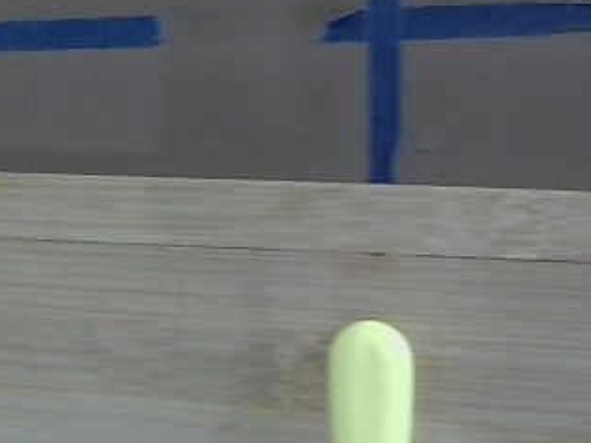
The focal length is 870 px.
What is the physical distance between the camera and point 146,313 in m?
0.273

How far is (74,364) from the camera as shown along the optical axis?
0.282 metres

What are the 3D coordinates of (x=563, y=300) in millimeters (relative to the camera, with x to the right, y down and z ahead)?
(71, 21, 227)

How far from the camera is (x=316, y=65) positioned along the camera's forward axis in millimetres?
260

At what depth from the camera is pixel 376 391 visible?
23.8cm

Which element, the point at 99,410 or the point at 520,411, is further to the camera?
the point at 99,410

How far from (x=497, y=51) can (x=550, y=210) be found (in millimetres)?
49

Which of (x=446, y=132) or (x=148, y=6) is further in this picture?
(x=148, y=6)

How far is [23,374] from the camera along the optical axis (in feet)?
0.945

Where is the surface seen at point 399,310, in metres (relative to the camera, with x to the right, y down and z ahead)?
(0.029, 0.025, 0.245)

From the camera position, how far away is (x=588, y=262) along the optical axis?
0.737ft

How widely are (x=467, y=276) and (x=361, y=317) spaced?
0.034m

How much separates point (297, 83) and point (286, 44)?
0.012m

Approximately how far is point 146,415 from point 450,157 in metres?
0.122

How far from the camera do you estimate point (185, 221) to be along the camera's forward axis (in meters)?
0.268

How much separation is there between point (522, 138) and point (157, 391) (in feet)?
0.437

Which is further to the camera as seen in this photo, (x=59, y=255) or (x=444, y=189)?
(x=59, y=255)

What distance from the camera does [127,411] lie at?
0.908 ft

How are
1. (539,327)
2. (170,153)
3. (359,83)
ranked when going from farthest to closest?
(170,153)
(359,83)
(539,327)

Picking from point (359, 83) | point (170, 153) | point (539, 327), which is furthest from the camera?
point (170, 153)

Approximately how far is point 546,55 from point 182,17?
0.366 ft

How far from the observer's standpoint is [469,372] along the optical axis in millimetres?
237

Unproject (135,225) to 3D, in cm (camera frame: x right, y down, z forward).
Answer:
(-4.9, 0.1, 27.3)
